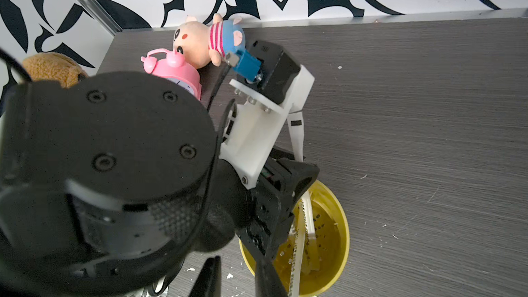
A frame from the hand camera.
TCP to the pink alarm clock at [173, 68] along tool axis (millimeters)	411
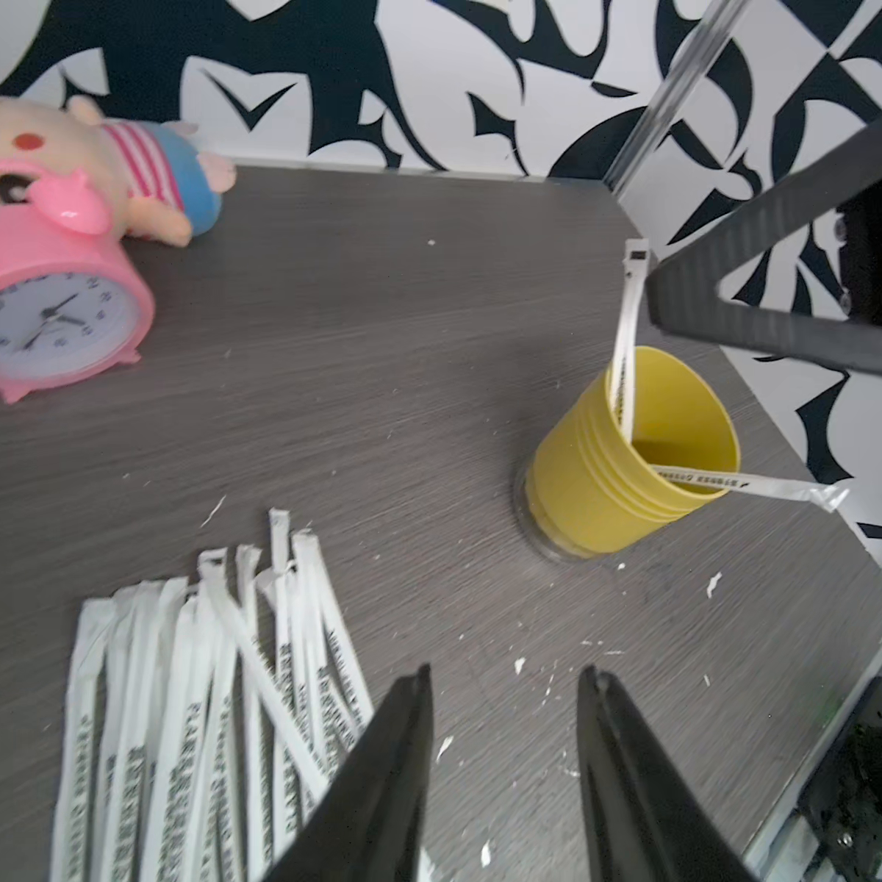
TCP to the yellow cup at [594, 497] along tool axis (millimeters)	227
